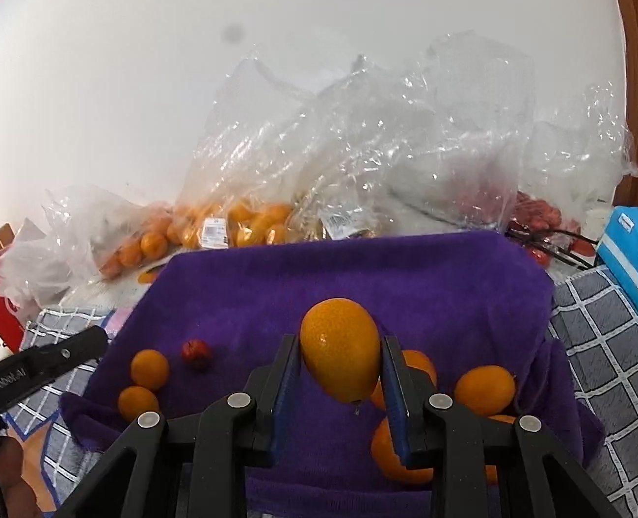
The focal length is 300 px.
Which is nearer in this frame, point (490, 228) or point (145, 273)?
point (490, 228)

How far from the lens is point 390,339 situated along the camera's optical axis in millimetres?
108

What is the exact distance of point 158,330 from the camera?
24.8cm

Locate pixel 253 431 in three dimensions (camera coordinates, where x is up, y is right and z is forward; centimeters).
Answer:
(-4.6, -1.8, 7.0)

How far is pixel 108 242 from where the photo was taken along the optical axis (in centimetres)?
33.2

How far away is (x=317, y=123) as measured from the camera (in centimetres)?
31.1

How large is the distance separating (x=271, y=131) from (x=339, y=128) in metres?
0.084

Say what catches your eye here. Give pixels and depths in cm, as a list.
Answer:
- towel (359, 276): 26.5 cm
- big orange (340, 350): 10.2 cm

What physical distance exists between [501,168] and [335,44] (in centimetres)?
24.7

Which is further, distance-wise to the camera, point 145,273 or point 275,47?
point 145,273

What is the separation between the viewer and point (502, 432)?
6.1 cm

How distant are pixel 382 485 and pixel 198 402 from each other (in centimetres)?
13.9

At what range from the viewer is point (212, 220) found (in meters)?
0.360

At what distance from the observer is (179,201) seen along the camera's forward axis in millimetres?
395

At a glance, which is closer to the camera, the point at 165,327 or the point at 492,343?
the point at 492,343

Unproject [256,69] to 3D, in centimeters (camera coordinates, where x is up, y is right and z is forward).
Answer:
(18.3, -6.3, 24.8)

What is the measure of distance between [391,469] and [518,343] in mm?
113

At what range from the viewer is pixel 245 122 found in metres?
0.312
